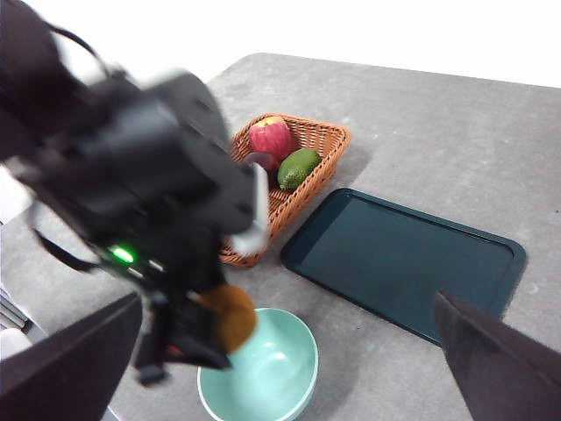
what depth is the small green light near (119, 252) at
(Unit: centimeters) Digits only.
24.0
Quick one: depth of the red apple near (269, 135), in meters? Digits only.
0.623
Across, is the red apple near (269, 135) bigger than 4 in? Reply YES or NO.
NO.
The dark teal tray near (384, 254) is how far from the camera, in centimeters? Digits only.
50.2
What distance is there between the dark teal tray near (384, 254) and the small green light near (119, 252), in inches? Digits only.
13.6
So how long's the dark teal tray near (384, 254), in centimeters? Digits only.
26.7
